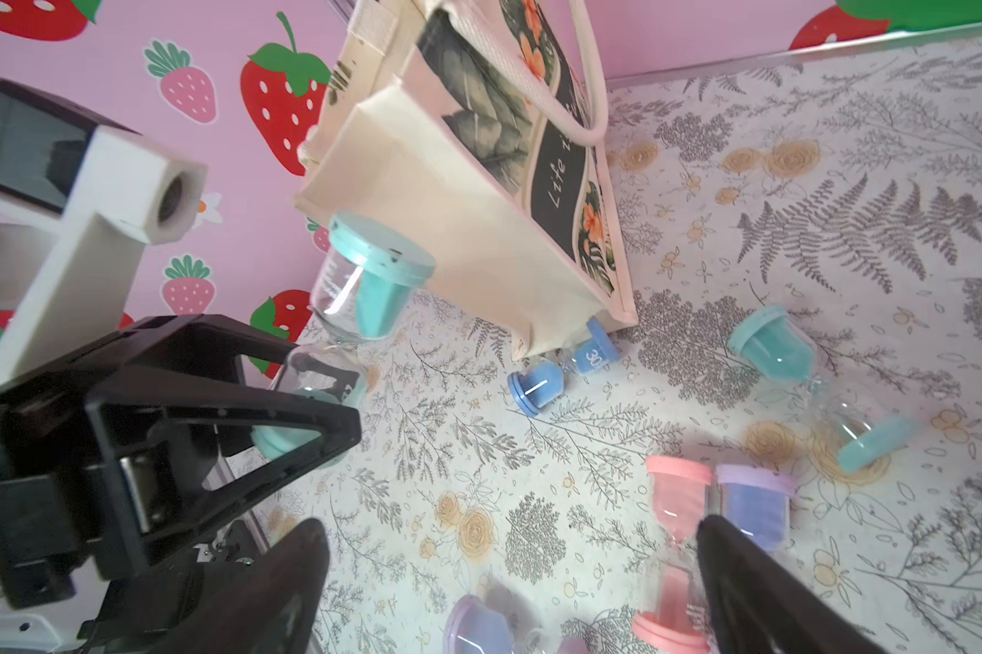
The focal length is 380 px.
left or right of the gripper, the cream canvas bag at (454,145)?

left

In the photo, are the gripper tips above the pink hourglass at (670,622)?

yes

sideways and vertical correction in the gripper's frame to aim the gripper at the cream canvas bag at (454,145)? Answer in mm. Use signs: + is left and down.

(31, -80)

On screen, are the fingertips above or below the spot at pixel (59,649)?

above

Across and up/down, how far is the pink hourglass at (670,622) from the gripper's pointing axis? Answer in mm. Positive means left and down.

(-95, 159)

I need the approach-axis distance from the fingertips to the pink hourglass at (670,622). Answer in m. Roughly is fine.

0.07

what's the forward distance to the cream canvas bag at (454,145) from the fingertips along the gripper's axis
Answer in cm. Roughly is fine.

16

